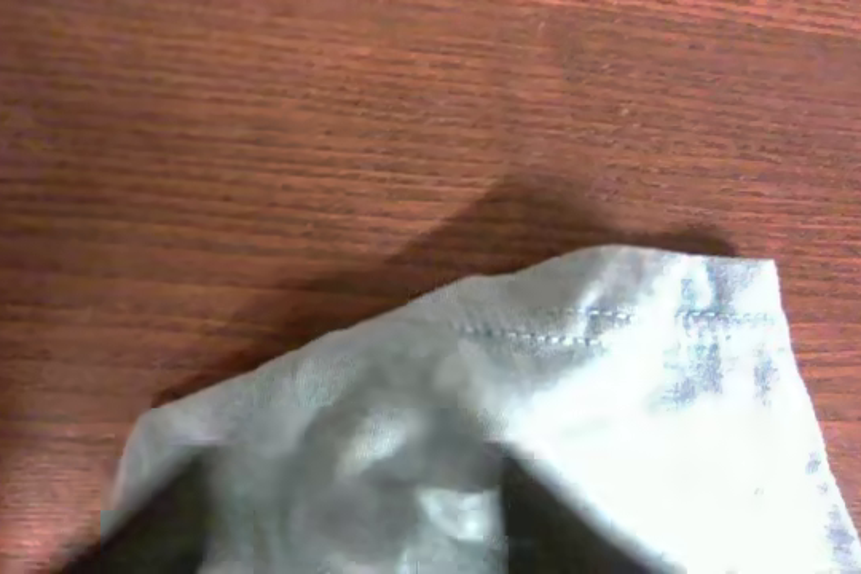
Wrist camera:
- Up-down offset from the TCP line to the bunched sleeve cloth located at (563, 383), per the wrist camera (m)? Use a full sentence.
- To bring the jaws onto the bunched sleeve cloth located at (563, 383) vertically in the wrist view, the gripper should travel 0.006 meters up.
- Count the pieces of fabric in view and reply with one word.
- One
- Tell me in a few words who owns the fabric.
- Can't tell from the photo
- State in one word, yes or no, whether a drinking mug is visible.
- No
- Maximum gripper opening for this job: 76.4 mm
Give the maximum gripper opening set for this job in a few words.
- 76.4 mm
